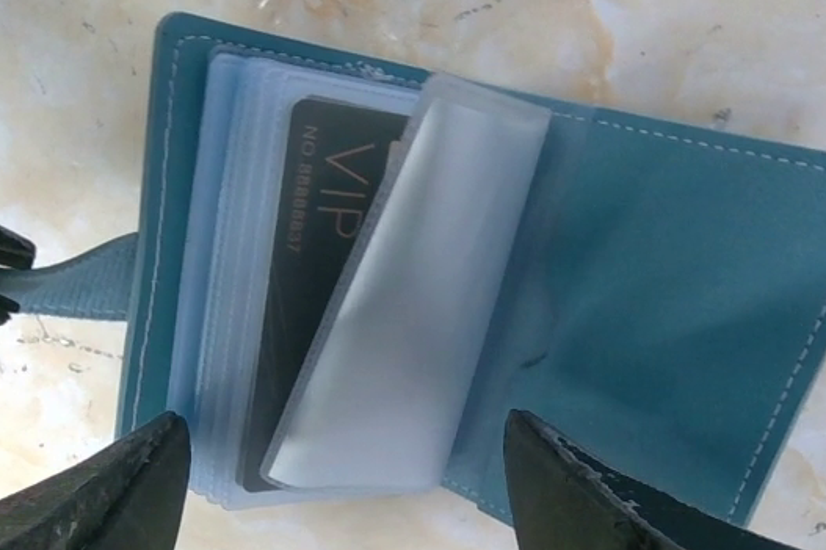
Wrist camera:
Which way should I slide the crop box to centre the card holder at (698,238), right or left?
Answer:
right
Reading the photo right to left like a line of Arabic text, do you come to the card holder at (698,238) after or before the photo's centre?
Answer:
before
